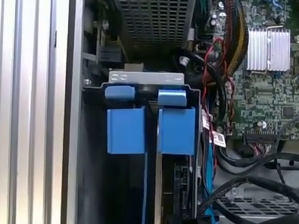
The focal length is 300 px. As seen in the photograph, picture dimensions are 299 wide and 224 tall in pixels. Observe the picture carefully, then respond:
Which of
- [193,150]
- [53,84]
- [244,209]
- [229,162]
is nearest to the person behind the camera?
[193,150]

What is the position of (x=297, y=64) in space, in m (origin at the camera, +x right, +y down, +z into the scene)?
(0.155, -0.050, 0.310)

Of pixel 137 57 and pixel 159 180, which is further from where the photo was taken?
pixel 137 57

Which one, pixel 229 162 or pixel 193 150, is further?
pixel 229 162

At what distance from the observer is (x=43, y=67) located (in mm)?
343

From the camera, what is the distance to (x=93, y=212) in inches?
8.34

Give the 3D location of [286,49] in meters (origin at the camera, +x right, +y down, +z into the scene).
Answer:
(0.142, -0.064, 0.308)

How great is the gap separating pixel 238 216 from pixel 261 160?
10.0 centimetres

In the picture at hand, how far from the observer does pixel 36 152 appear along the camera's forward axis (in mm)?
330

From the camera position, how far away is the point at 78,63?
169mm

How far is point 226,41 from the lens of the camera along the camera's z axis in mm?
254

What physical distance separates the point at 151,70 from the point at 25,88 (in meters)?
0.143

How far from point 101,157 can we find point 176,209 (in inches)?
2.98

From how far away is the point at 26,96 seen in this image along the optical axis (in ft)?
1.111

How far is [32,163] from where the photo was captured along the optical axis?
329mm

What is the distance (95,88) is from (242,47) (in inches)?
5.43

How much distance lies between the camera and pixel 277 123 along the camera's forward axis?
306mm

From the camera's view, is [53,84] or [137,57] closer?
[137,57]

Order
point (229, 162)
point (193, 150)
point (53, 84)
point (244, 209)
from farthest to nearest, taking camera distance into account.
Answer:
point (53, 84), point (229, 162), point (244, 209), point (193, 150)

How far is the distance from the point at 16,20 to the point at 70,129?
0.240 meters

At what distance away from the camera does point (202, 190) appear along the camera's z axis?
22.6cm

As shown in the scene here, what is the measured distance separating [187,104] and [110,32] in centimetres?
7.6

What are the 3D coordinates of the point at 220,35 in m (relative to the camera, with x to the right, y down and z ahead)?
(0.074, -0.078, 0.314)
